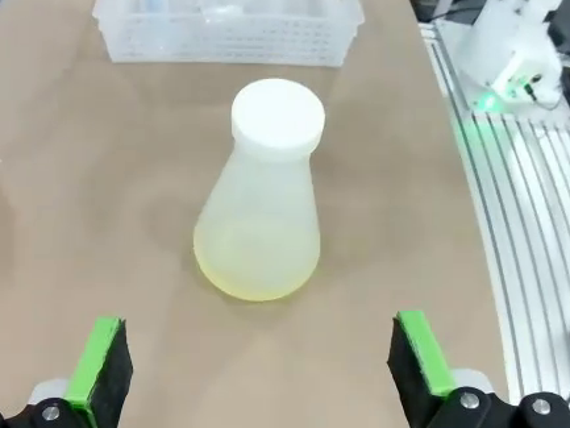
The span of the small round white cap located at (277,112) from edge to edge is 5 cm.
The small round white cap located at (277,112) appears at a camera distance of 25 cm.
